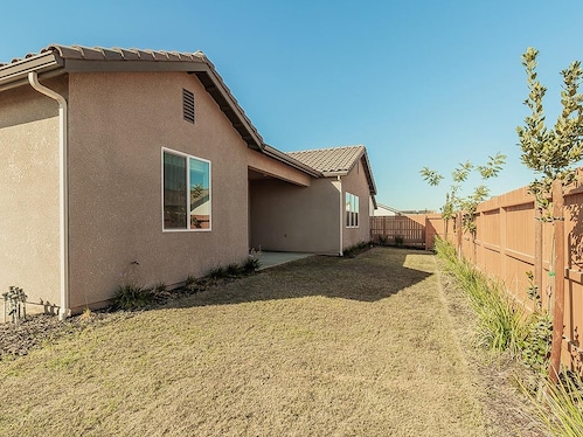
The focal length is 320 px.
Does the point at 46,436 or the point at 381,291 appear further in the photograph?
the point at 381,291

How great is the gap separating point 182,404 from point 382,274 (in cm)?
830

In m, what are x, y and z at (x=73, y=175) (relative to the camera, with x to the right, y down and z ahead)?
(-3.46, -0.67, 4.88)

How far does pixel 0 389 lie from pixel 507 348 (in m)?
5.49

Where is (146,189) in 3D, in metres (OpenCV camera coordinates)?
(-2.89, -0.57, 6.25)

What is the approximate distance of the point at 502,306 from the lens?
14.9 ft

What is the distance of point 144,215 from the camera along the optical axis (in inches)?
245

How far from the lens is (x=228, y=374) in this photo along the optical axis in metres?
3.33

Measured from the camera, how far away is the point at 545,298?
392 cm

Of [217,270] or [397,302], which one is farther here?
[217,270]

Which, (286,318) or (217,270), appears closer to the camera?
(286,318)

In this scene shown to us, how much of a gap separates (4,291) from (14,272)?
0.45m

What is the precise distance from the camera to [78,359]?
11.5ft

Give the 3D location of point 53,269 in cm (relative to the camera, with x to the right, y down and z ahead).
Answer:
(-380, 81, 487)

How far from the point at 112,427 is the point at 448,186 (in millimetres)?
15726

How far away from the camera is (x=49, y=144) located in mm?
4920

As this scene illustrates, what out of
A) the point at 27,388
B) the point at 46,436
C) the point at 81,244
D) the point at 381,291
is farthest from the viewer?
the point at 381,291

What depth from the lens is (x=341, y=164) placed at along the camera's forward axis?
15.5 meters

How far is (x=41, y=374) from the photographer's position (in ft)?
10.3

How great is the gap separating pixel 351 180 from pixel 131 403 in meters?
15.2

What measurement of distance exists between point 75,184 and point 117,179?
805 mm

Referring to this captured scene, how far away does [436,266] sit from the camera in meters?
12.3

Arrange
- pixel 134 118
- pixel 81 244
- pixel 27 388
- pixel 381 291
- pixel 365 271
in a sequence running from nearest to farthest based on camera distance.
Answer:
pixel 27 388
pixel 81 244
pixel 134 118
pixel 381 291
pixel 365 271
